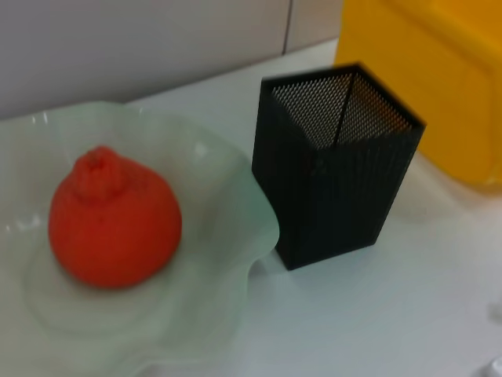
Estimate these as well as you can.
hey, in this photo is the orange at pixel x=114, y=220 on the left or right side of the pale green fruit plate at pixel x=234, y=258?
(1) right
(2) left
Answer:
(2)
In this gripper camera view, is the orange at pixel x=114, y=220 narrow enough to fit between fingers that open to 5 cm?
(1) Yes
(2) No
Answer:
(2)
